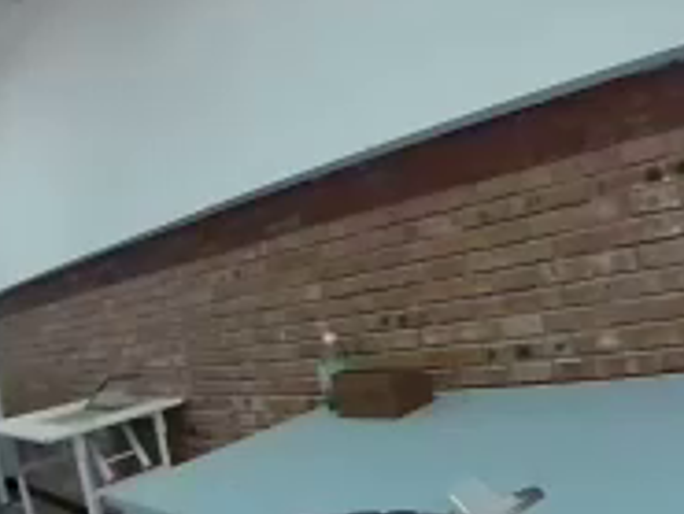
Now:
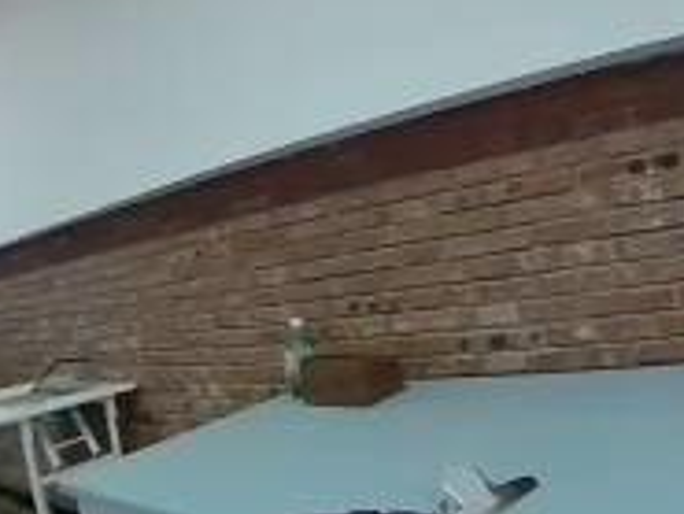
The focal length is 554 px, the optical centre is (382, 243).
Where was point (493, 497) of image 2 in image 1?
[506, 504]
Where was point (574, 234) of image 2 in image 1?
[594, 245]
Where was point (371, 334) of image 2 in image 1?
[402, 347]
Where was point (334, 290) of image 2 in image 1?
[366, 305]
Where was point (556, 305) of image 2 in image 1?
[579, 314]
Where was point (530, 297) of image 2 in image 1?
[553, 308]
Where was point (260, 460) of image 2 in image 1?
[292, 472]
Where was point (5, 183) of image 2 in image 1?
[53, 211]
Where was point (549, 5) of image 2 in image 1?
[556, 20]
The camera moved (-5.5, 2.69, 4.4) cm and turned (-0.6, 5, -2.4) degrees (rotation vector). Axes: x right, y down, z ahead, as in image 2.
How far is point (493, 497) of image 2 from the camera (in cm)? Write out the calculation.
In image 1: (506, 504)
Lens distortion: too large to triangulate
Estimated depth ≈ 62.4 cm
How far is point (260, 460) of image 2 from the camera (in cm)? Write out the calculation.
In image 1: (292, 472)
Lens distortion: too large to triangulate
Estimated depth ≈ 92.1 cm
